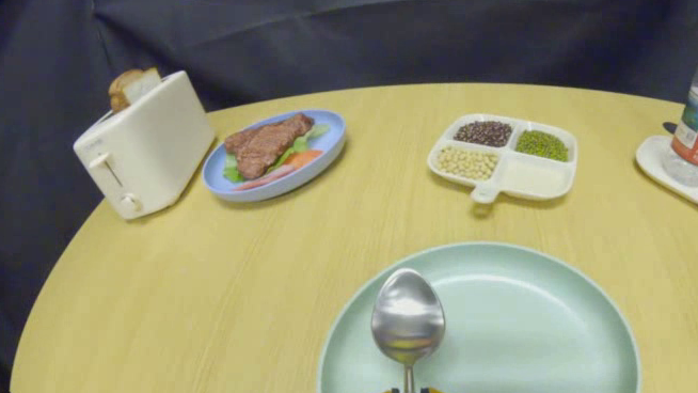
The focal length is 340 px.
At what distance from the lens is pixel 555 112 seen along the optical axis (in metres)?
0.467

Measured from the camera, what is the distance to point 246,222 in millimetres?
381

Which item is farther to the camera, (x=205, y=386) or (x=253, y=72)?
(x=253, y=72)

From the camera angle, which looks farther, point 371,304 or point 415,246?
point 415,246

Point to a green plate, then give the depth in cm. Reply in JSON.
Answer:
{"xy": [542, 354], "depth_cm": 17.3}

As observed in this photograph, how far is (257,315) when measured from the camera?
26.2 centimetres

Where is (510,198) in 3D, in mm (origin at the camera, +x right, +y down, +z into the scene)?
(161, -1, 321)

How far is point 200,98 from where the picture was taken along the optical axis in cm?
83.9

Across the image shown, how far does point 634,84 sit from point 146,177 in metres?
1.003

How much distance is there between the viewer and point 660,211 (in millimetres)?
252

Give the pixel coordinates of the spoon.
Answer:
[407, 320]

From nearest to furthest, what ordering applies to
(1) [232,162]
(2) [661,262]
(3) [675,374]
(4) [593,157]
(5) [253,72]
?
1. (3) [675,374]
2. (2) [661,262]
3. (4) [593,157]
4. (1) [232,162]
5. (5) [253,72]

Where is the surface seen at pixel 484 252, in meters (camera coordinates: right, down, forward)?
(0.100, 0.047, 0.238)

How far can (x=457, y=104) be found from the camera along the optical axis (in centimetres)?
54.2

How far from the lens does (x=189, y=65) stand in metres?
0.773

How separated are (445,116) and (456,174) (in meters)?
0.199

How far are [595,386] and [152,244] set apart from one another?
1.608 feet

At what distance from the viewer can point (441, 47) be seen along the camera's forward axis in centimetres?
67.6

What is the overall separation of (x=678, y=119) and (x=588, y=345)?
583mm
